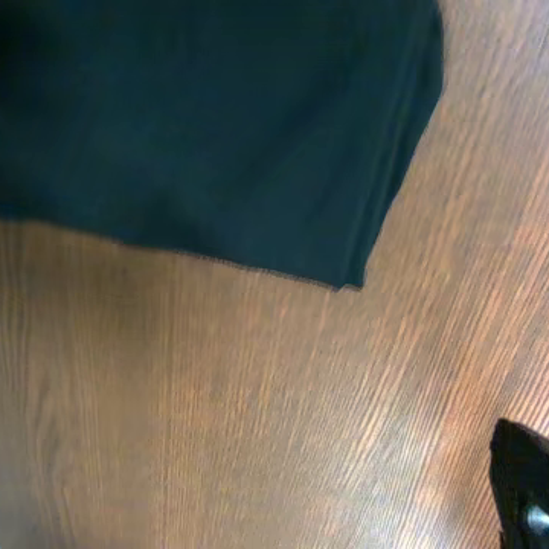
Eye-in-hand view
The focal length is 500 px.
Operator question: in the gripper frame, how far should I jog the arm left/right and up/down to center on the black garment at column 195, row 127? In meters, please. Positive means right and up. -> -0.009, 0.043
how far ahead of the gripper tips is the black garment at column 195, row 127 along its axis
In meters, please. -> 0.124
